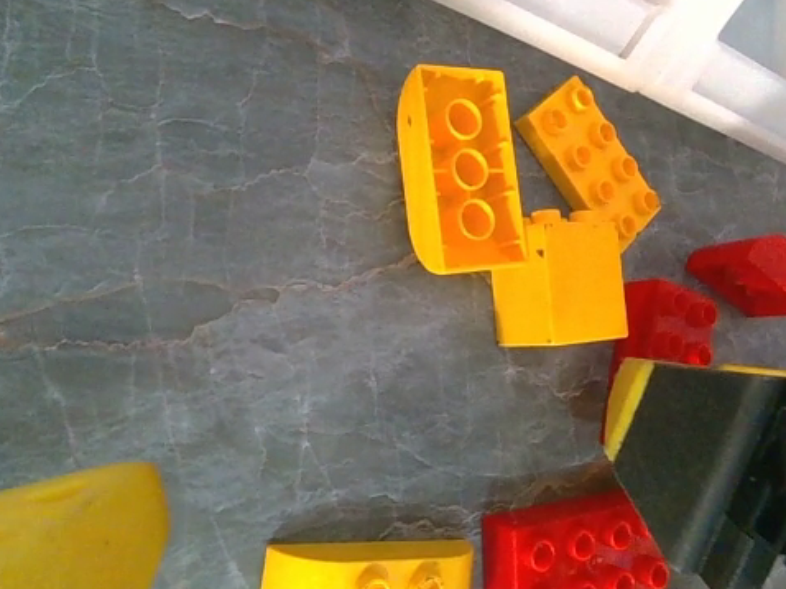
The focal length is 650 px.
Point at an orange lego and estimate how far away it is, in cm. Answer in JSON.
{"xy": [566, 129], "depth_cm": 23.4}
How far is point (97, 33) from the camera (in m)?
0.17
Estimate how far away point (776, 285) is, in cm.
25.8
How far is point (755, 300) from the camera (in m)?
0.28
